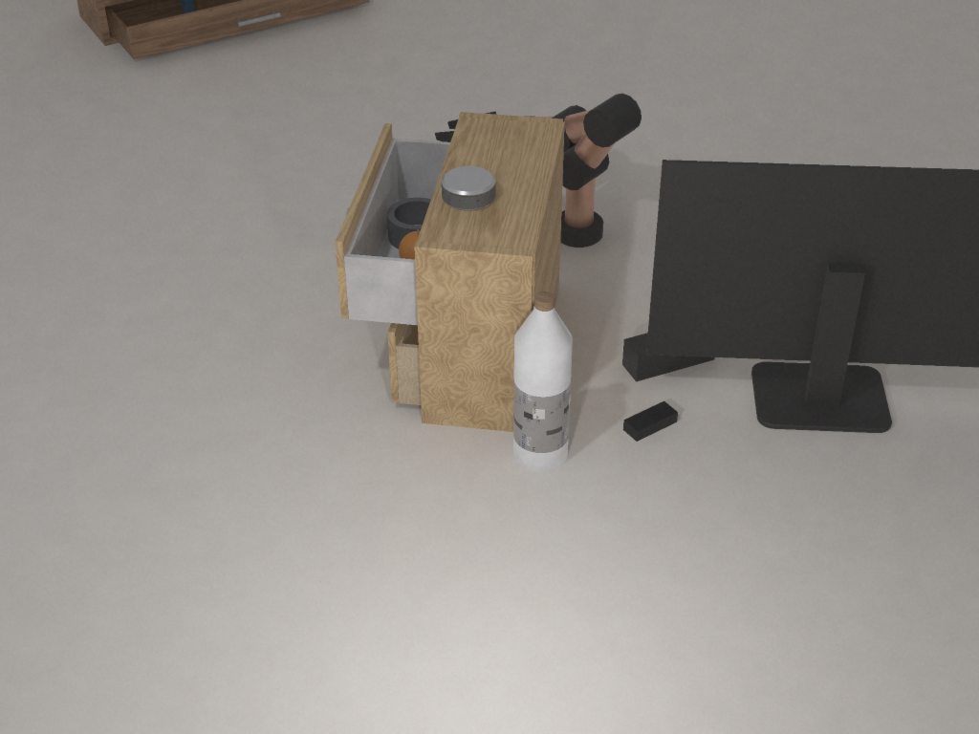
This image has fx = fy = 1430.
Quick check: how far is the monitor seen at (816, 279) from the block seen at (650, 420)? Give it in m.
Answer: around 0.35 m
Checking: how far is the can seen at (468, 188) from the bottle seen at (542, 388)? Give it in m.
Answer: around 0.33 m
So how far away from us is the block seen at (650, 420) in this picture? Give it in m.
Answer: around 2.34 m
